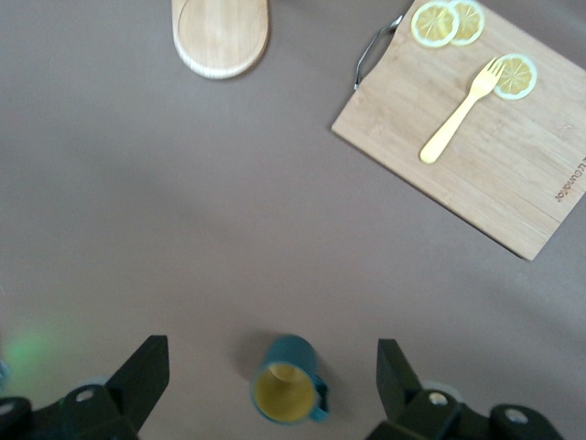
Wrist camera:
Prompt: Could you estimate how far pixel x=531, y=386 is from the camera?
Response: Its depth is about 509 mm.

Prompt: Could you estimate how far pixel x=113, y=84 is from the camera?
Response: Its depth is about 525 mm.

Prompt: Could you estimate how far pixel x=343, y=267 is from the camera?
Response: Its depth is about 518 mm.

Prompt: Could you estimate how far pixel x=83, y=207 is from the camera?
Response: Its depth is about 544 mm.

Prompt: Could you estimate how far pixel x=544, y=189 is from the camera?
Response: Its depth is about 471 mm.

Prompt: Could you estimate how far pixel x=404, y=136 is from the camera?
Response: Its depth is about 481 mm.

